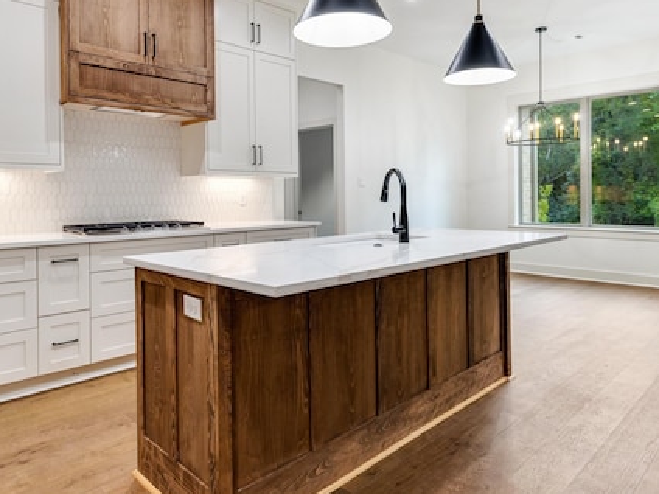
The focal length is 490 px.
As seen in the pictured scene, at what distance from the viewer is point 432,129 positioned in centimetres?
715

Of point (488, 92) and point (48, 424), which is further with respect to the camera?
point (488, 92)

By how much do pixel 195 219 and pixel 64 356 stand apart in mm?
1650

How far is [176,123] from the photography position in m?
4.02

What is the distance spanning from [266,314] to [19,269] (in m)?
1.86

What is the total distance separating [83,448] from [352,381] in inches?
52.8

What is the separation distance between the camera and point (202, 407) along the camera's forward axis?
1.71m

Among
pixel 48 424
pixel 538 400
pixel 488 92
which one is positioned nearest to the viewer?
pixel 48 424

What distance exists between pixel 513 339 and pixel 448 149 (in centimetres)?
398

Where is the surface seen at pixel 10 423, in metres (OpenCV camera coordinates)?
(-1.71, 0.94, 2.52)

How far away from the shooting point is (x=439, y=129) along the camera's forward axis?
729 centimetres

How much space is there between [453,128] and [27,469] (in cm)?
698

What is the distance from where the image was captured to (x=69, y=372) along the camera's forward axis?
310cm

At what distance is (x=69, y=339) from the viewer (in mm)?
2980

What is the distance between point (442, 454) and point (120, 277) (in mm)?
2222

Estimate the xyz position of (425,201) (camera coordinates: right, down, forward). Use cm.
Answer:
(133, -66, 709)

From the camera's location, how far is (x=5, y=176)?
3.11 m

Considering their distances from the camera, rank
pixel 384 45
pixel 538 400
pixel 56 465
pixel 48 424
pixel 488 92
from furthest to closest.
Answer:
1. pixel 488 92
2. pixel 384 45
3. pixel 538 400
4. pixel 48 424
5. pixel 56 465

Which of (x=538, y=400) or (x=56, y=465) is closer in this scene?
(x=56, y=465)

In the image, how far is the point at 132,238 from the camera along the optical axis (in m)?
3.21

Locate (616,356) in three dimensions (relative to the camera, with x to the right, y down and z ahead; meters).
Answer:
(2.06, 0.78, 3.82)

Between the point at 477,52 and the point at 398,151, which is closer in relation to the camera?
the point at 477,52

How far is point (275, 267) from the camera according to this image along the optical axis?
1712 mm
